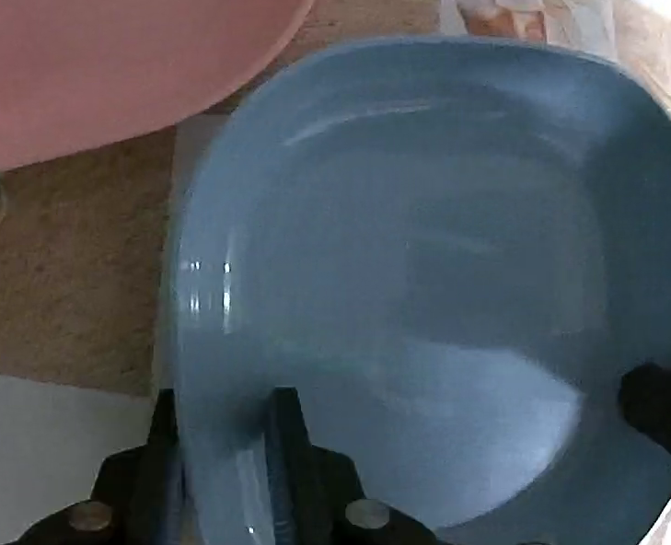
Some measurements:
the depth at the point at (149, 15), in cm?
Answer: 10.8
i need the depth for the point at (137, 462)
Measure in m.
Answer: 0.090
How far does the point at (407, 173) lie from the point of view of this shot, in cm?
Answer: 13.1
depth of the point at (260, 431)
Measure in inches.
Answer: 4.9
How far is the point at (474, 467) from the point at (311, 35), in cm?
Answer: 11.6
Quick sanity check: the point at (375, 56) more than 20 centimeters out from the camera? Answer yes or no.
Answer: No
